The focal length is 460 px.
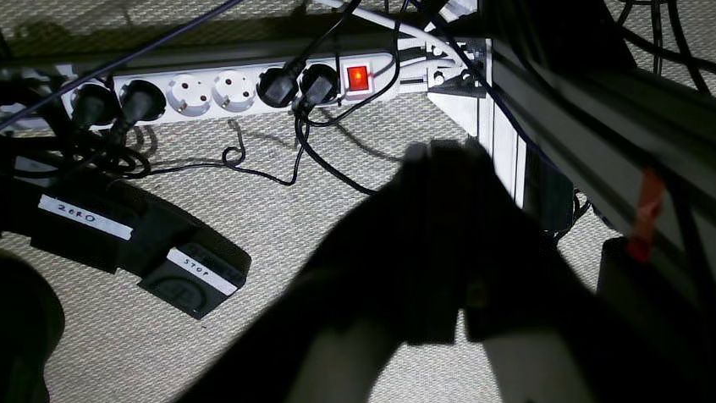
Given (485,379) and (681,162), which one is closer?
(681,162)

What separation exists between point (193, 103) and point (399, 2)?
23.3 cm

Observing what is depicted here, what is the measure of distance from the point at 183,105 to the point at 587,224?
0.557m

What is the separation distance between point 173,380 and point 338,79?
0.590 metres

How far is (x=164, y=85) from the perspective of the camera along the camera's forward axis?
467 mm

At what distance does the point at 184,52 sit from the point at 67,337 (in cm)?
50.4

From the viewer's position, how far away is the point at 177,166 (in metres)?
0.620

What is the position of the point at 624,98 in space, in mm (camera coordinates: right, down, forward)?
(146, -57, 230)

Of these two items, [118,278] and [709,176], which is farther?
[118,278]

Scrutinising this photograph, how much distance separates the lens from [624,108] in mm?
217

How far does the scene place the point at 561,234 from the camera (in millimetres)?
605

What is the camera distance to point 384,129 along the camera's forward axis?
582mm

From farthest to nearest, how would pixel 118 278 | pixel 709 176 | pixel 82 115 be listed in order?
1. pixel 118 278
2. pixel 82 115
3. pixel 709 176

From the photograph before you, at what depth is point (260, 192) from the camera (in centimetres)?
63.0

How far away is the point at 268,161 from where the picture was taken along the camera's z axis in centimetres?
61.1

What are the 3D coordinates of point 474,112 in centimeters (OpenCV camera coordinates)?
(13.3, -10.2, 50.8)

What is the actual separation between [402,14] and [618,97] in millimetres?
297

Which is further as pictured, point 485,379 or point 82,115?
point 485,379

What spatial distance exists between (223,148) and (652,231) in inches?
20.32

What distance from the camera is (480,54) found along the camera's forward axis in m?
0.435

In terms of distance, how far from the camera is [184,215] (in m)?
0.645

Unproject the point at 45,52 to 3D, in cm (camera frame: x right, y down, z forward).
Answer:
(-33.3, -16.2, 55.7)

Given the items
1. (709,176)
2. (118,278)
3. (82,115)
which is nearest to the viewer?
(709,176)
